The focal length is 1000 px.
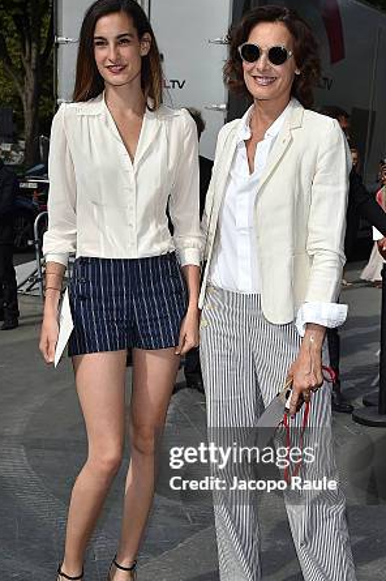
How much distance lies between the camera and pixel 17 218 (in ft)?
52.4

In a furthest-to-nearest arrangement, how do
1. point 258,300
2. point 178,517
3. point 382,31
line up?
point 382,31, point 178,517, point 258,300

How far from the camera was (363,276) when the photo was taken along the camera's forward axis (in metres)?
13.2

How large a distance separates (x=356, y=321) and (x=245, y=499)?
23.0 feet

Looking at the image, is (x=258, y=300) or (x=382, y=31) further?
(x=382, y=31)

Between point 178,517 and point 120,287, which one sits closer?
point 120,287

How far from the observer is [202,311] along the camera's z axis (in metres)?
3.27

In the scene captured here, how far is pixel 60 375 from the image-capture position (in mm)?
7590

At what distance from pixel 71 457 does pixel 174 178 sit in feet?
8.65

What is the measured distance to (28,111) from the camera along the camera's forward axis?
28.4 m

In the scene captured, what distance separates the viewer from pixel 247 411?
3.24 meters

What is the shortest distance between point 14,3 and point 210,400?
2502 cm

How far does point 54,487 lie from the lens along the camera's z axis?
16.2 feet

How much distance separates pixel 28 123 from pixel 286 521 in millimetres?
25330

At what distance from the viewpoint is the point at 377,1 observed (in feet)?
115

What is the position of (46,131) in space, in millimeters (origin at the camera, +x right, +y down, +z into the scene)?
(-7341, -7955, 50688)

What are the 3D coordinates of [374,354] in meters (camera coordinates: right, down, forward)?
(1.54, 0.54, 8.44)

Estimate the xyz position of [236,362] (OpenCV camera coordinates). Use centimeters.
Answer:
(14, 23, 322)

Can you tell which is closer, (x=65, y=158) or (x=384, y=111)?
(x=65, y=158)

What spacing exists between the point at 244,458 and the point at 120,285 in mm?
695

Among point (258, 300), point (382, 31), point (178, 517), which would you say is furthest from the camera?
point (382, 31)

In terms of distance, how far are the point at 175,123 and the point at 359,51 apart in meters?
12.9

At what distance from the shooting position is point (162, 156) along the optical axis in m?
3.19
